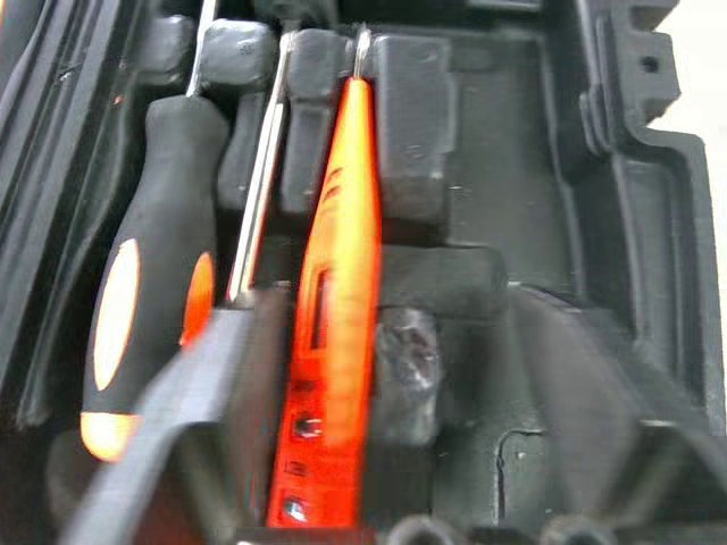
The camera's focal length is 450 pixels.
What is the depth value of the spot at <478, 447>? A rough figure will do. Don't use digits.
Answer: four inches
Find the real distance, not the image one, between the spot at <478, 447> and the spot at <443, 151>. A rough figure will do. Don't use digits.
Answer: three inches
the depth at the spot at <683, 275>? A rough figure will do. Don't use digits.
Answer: four inches
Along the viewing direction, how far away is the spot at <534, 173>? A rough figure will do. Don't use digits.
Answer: five inches
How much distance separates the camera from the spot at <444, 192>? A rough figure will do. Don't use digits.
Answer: four inches
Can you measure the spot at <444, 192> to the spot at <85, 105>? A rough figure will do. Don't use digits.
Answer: three inches
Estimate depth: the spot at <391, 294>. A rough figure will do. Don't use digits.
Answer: five inches
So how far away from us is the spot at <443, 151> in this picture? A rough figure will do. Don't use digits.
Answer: four inches
